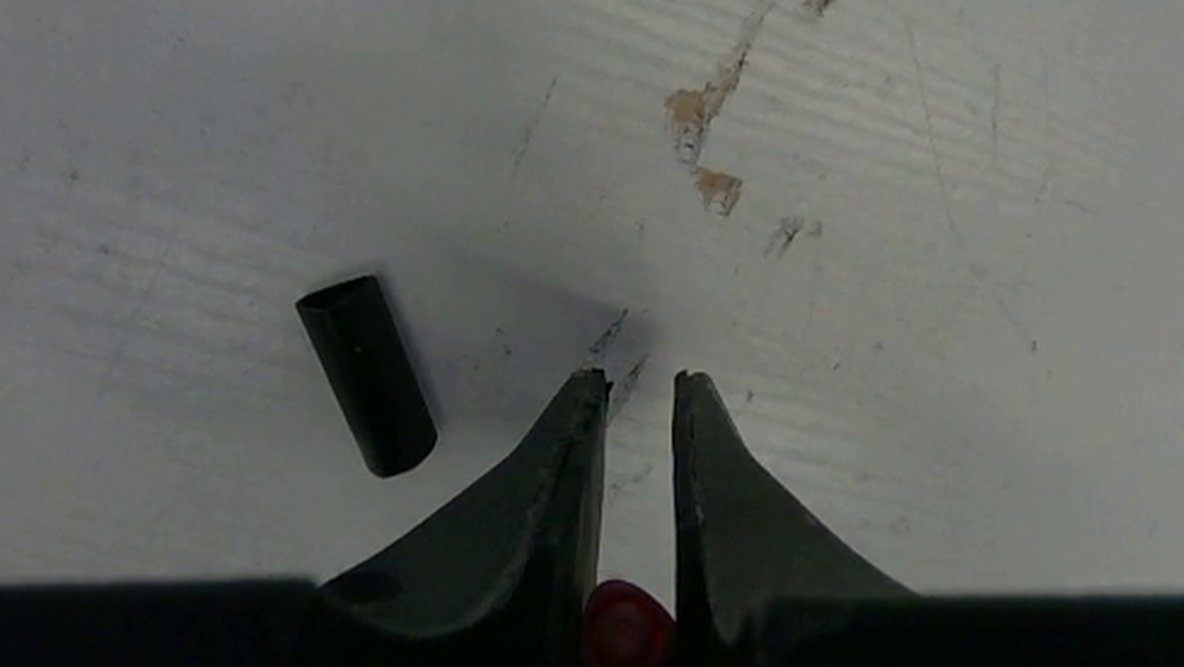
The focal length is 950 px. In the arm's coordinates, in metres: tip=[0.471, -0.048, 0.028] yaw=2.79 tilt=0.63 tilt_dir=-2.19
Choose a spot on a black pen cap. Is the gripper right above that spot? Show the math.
Black pen cap: pixel (366, 373)
Where the gripper would land: (643, 354)
Offset right in the image ≈ -0.045 m
Offset up in the image ≈ 0.003 m
Image right, in the arm's axes = (cos(yaw), sin(yaw)) = (cos(2.79), sin(2.79)) = (-0.939, 0.344)
Image up, in the arm's axes = (-sin(yaw), cos(yaw)) = (-0.344, -0.939)
Move = offset right * image right + offset up * image up = -0.045 * (-0.939, 0.344) + 0.003 * (-0.344, -0.939) = (0.041, -0.018) m
Goal = tip + move = (0.471, -0.048) + (0.041, -0.018) = (0.512, -0.066) m
Length of the move = sqrt(0.041^2 + (-0.018)^2) = 0.045 m
Lined up (within 0.02 m)? 0.045 >= 0.02, so no
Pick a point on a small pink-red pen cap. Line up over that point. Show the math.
Small pink-red pen cap: pixel (619, 656)
Where the gripper would land: (643, 354)
Offset right in the image ≈ -0.012 m
Offset up in the image ≈ -0.009 m
Image right, in the arm's axes = (cos(yaw), sin(yaw)) = (cos(2.79), sin(2.79)) = (-0.939, 0.344)
Image up, in the arm's axes = (-sin(yaw), cos(yaw)) = (-0.344, -0.939)
Move = offset right * image right + offset up * image up = -0.012 * (-0.939, 0.344) + (-0.009) * (-0.344, -0.939) = (0.014, 0.004) m
Goal = tip + move = (0.471, -0.048) + (0.014, 0.004) = (0.485, -0.044) m
Length of the move = sqrt(0.014^2 + 0.004^2) = 0.015 m
Already lined up (within 0.02 m)? 0.015 < 0.02, so yes
